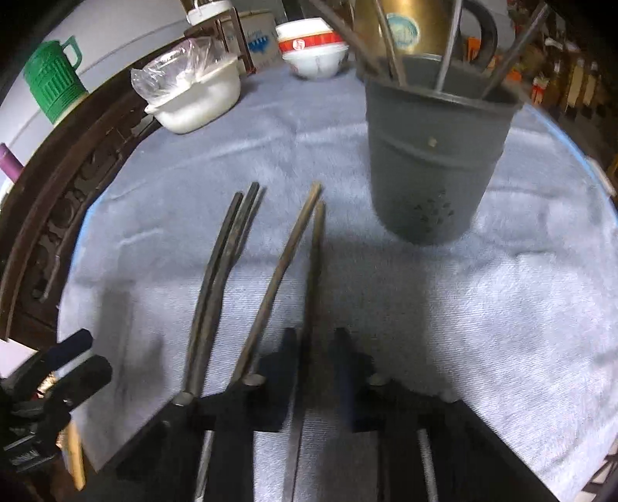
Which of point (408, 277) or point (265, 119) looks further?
point (265, 119)

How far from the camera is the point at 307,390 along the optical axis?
0.117 metres

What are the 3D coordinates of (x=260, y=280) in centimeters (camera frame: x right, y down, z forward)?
(-3.4, 0.5, 15.1)

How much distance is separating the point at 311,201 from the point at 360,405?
0.453ft

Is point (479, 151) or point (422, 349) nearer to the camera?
point (479, 151)

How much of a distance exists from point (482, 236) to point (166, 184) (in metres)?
0.331

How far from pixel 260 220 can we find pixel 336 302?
8.8 cm

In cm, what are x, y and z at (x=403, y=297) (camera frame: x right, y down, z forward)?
(5.1, 1.4, 12.7)

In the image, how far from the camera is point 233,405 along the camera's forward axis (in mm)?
67

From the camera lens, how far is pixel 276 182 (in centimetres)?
19.1

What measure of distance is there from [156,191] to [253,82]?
328 mm

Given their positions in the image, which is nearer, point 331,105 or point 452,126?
point 452,126

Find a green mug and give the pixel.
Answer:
(54, 81)

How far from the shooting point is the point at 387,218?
14.2cm

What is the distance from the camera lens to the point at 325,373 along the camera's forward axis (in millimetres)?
120

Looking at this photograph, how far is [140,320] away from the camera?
6.33 inches

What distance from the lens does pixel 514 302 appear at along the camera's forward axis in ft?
0.351

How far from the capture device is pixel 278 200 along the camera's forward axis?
7.11 inches
